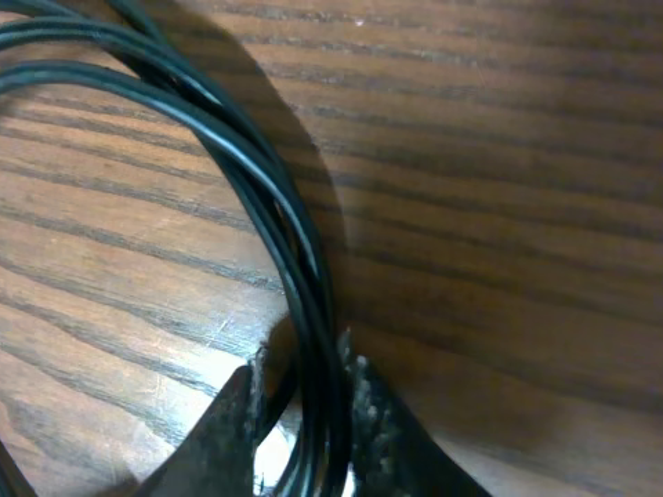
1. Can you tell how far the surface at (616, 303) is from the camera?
90 mm.
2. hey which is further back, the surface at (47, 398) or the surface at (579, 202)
The surface at (47, 398).
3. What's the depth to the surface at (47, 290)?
112 mm.
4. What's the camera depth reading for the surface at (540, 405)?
94 mm.
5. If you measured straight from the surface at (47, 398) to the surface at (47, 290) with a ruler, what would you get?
30 mm.
